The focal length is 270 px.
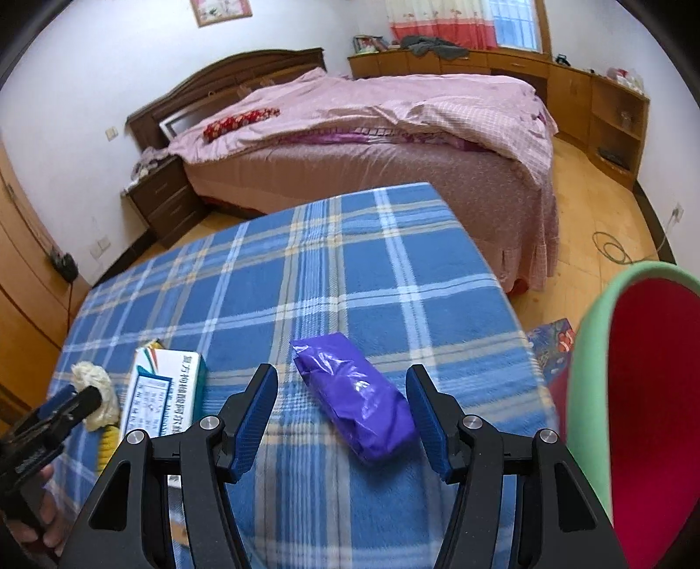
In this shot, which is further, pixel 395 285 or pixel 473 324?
pixel 395 285

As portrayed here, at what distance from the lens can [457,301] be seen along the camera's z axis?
0.159 m

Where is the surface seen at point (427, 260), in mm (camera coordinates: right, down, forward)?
(60, -28, 188)

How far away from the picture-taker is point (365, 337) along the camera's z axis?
6.22 inches

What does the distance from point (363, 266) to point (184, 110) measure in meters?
2.173

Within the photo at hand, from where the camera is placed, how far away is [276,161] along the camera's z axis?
0.875 m

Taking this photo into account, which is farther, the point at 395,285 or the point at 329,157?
the point at 329,157

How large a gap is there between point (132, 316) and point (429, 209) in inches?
13.05

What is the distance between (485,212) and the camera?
556mm

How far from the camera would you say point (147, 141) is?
130.1 centimetres

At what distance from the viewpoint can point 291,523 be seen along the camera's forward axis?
96mm

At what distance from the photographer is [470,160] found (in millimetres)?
512

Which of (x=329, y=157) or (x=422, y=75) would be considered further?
(x=422, y=75)

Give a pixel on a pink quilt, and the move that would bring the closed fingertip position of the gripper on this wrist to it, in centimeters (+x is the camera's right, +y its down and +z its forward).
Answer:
(393,104), offset (14.4, -60.1, 49.6)

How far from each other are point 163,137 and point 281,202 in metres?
1.361

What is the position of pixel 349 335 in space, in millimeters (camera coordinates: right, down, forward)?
(3, 21, 162)

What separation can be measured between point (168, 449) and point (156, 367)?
0.100 meters

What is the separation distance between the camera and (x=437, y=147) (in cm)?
55.9
